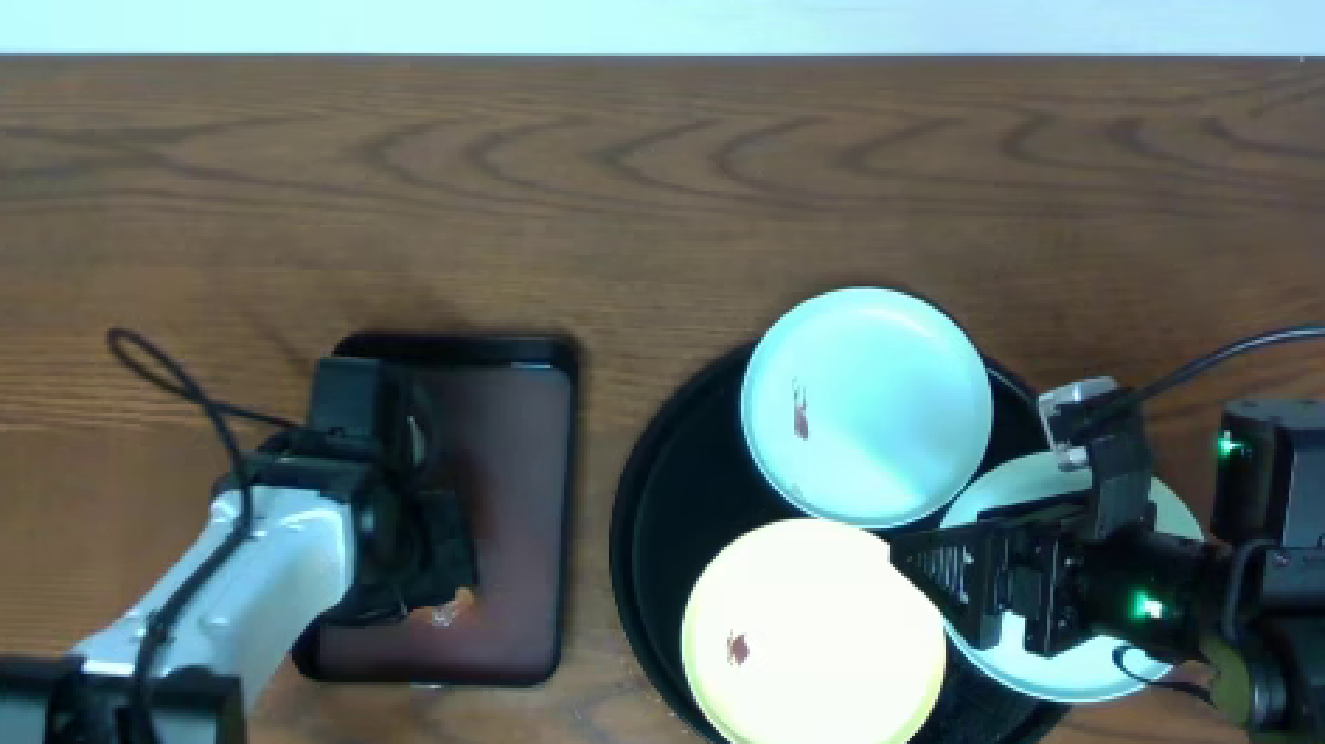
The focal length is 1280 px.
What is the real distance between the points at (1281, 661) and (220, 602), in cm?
43.1
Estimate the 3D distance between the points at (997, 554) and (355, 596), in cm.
41.3
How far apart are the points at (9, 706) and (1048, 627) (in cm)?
45.7
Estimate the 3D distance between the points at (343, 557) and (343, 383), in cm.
13.5
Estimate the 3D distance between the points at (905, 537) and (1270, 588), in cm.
18.9
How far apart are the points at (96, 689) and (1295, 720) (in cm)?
46.0
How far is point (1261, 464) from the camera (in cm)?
55.5
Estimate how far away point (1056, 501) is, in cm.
71.5
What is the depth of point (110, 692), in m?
0.47
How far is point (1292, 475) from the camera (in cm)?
53.3
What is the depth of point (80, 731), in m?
0.48
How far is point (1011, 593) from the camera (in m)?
0.64
